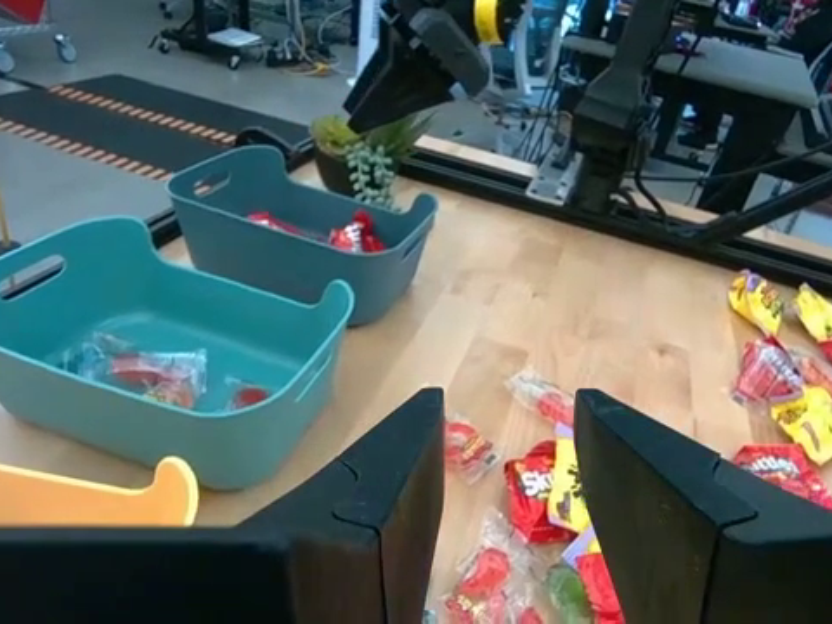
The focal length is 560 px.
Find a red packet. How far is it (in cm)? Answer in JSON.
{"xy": [529, 470], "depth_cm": 35.1}
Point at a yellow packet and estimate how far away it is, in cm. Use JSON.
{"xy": [812, 418], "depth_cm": 44.5}
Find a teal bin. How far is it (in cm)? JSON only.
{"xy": [113, 292], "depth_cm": 40.4}
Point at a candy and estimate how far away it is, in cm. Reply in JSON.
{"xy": [569, 517], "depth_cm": 33.1}
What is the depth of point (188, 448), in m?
0.286
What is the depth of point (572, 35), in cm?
112.4
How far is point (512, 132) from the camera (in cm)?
336.9
